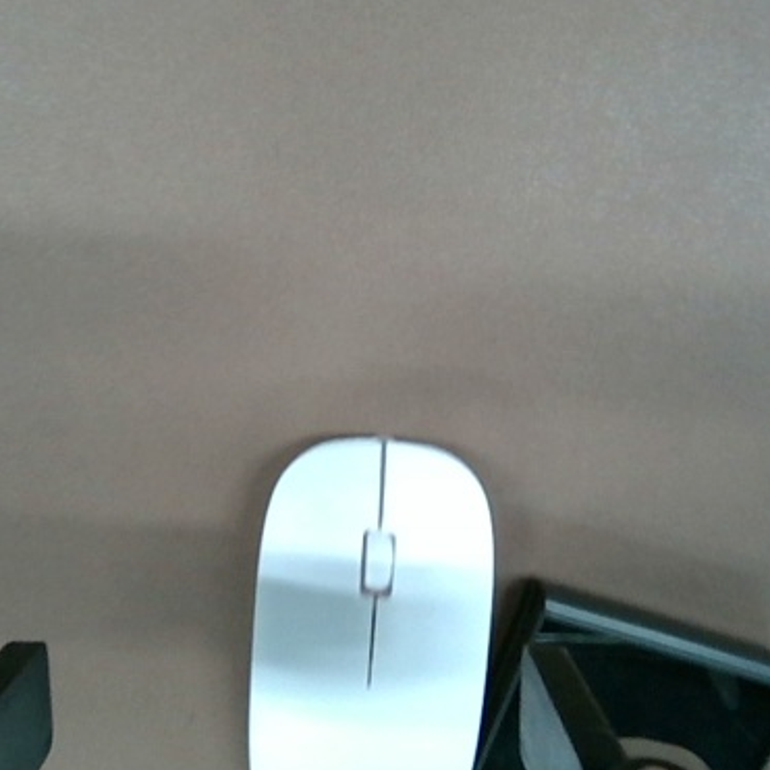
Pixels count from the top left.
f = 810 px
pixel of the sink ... not visible
pixel of the mouse ... <370, 665>
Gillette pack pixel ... Gillette pack not visible
